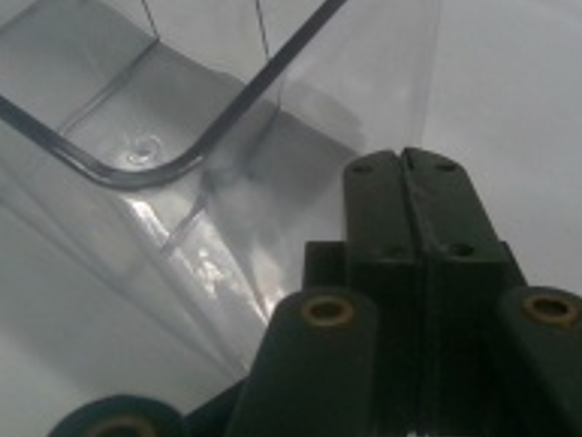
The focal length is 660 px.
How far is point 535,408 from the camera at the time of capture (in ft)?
0.20

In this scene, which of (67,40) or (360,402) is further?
(67,40)

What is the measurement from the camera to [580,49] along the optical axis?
0.545 feet

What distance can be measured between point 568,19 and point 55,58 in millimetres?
141

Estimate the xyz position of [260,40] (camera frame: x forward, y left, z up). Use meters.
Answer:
(0.179, 0.008, 0.049)

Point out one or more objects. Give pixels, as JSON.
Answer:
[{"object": "clear plastic organizer", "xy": [155, 34]}]

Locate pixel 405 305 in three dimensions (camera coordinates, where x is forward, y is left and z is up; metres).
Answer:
(0.079, -0.014, -0.010)

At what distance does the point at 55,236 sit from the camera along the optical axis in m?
0.15

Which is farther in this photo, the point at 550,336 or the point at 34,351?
the point at 34,351

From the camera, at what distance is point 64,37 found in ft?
0.61

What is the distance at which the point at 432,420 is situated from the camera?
0.08 metres

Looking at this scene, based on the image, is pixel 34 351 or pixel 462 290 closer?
pixel 462 290

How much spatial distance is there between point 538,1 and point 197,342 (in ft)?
0.42

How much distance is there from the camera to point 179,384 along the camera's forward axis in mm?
132

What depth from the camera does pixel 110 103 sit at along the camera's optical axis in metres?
0.17

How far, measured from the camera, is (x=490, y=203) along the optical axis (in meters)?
0.15

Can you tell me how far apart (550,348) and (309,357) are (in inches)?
0.94

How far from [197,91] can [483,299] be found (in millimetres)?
114
